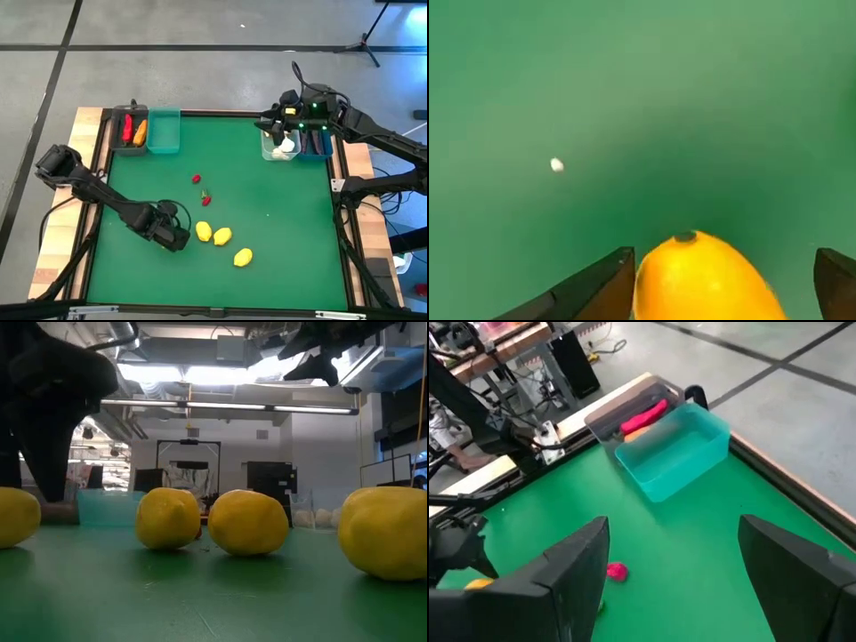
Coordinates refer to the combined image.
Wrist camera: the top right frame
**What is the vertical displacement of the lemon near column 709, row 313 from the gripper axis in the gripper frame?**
0.9 centimeters down

